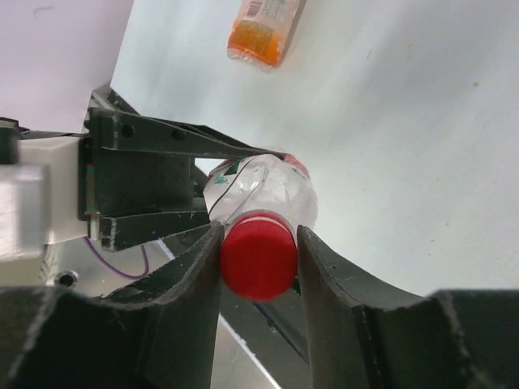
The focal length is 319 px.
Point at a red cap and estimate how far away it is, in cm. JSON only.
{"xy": [257, 255], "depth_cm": 12.2}
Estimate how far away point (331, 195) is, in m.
0.36
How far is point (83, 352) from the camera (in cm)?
4.1
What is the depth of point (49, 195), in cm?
16.7
